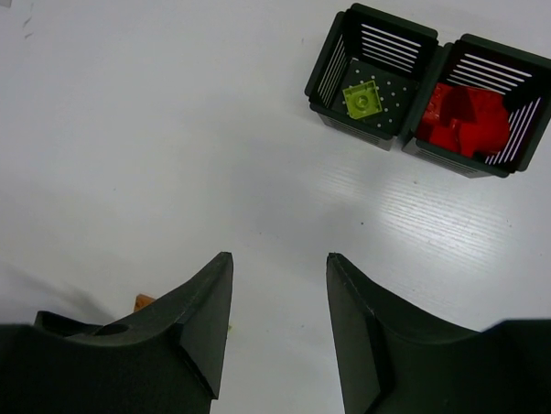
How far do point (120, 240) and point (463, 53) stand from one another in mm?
415

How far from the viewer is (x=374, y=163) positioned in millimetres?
373

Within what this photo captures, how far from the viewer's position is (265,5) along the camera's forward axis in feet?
1.291

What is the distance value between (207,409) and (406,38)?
28.6 cm

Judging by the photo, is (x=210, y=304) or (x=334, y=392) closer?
(x=210, y=304)

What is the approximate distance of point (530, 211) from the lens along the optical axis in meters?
0.339

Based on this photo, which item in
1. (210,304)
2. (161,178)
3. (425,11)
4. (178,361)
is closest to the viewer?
(178,361)

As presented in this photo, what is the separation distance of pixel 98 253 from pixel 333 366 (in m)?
0.319

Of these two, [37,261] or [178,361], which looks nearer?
[178,361]

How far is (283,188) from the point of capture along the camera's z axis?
0.398 metres

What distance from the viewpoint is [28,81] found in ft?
1.562

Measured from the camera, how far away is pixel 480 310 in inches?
13.92

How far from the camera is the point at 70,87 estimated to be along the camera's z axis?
461 mm

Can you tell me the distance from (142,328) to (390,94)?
13.95 inches

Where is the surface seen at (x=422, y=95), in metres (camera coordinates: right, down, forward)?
(0.108, -0.082, 0.260)

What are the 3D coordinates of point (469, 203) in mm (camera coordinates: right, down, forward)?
(194, -3, 352)

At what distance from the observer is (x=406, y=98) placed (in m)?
0.362

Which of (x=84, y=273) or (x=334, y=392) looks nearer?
(x=334, y=392)

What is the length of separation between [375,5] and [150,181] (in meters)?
0.318

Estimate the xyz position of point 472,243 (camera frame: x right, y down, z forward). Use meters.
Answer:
(0.198, 0.036, 0.353)

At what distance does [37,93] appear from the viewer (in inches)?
18.64

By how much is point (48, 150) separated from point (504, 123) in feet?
1.699

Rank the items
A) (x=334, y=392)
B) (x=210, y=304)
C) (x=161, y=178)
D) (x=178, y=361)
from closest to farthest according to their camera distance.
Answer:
(x=178, y=361)
(x=210, y=304)
(x=334, y=392)
(x=161, y=178)
